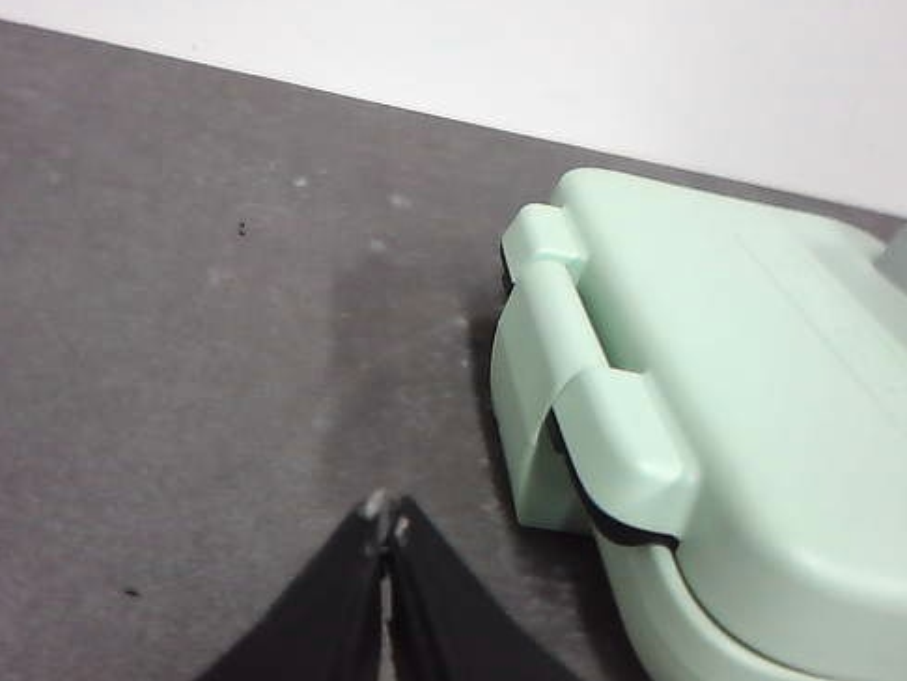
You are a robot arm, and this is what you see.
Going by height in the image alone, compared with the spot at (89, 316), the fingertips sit lower.
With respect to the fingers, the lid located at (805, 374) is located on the right.
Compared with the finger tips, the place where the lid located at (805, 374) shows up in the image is higher.
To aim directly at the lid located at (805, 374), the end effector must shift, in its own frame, down.
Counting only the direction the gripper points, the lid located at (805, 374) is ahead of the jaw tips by 0.143 m.
